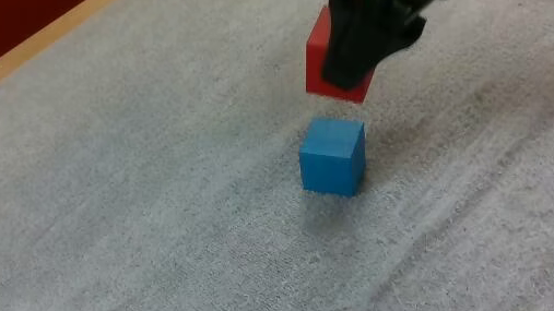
Estimate the width of the small blue cube at 331,157: is it below 11 centimetres?
=> yes
Considering only the image's vertical axis, to reach the small blue cube at 331,157, which way does the small red cube at 320,50 need to move?
=> down
